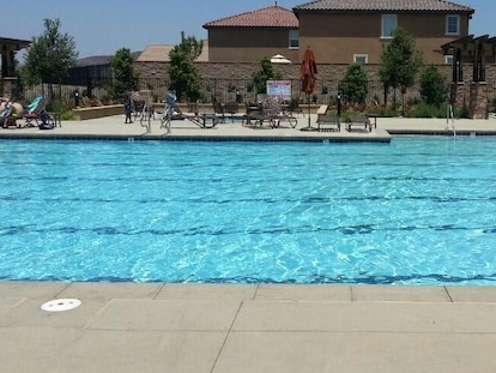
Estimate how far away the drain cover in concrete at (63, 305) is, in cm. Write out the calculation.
Opposite edges: (40, 307), (81, 303)
True size ≈ 32.3 cm
Apparent size = √((81 − 40)² + (307 − 303)²) = 41 px
Focal length ≈ 590 px
Distance = focal length × true size / apparent size = 590 × 32.3 / 41 = 464.8 cm
